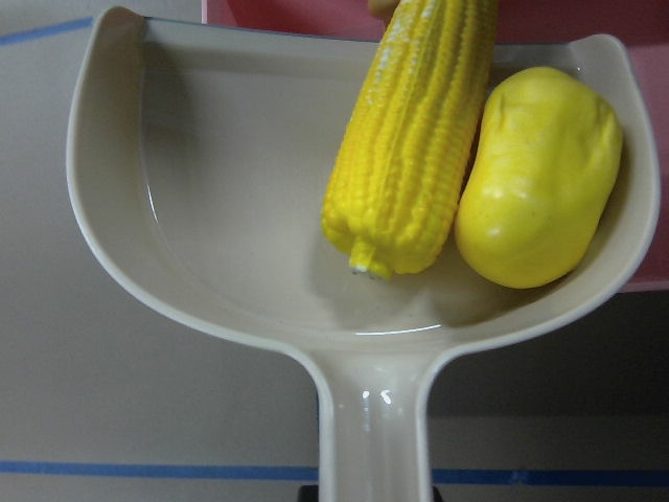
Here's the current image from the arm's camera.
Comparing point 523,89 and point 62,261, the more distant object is point 62,261.
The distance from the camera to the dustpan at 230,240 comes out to 21.0 cm.
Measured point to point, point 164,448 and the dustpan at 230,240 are 25.4 cm apart.
